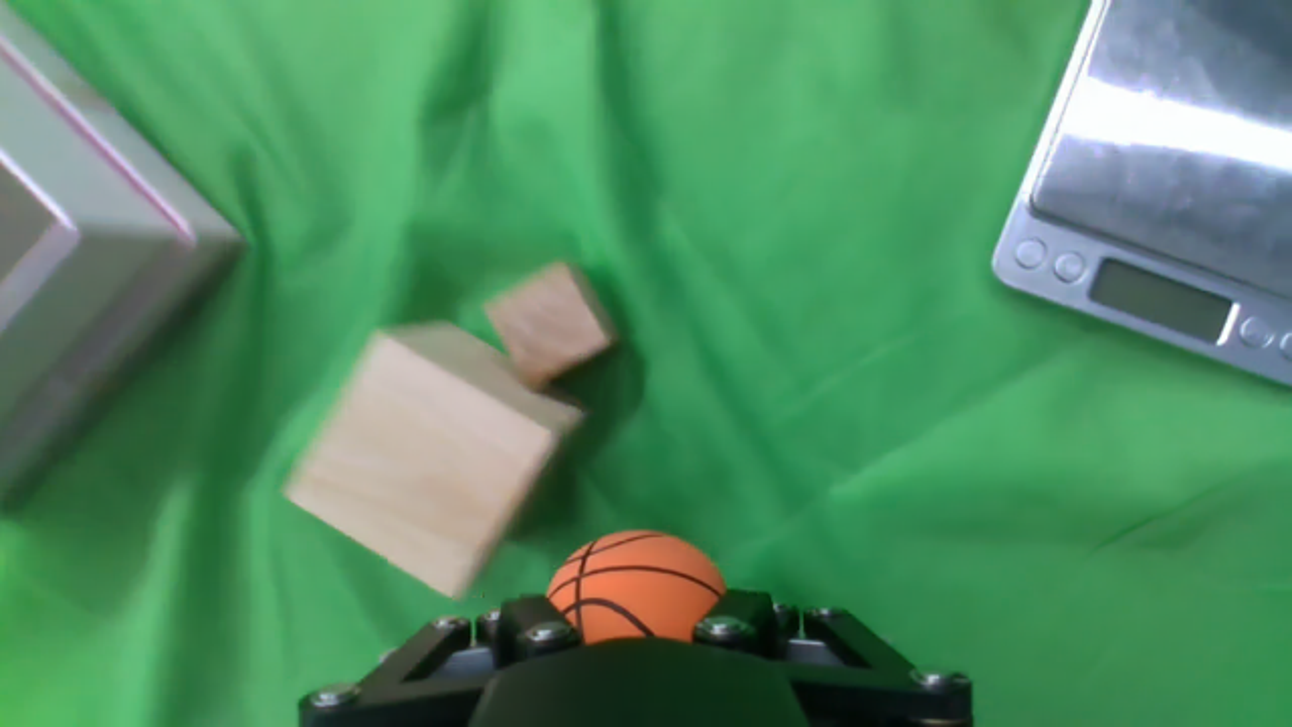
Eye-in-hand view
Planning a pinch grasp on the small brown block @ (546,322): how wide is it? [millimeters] 32
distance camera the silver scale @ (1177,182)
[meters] 0.282
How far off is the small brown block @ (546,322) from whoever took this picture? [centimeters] 28.9
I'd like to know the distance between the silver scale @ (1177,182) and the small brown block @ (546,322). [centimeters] 20.0
